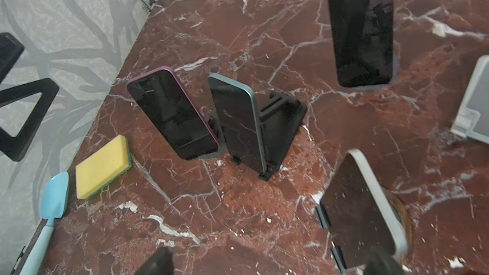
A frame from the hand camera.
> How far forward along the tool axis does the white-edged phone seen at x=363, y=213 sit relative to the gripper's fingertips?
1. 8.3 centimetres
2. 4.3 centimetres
1.
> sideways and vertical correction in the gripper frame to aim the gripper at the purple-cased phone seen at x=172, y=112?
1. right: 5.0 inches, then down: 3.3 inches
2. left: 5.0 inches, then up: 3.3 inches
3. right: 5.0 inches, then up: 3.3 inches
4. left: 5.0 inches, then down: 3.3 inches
4.
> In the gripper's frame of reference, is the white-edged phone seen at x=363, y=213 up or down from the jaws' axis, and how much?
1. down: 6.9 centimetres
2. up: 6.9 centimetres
1.
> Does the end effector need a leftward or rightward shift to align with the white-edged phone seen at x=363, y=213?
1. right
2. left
1.
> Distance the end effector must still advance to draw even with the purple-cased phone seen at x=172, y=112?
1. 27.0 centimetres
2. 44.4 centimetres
1.
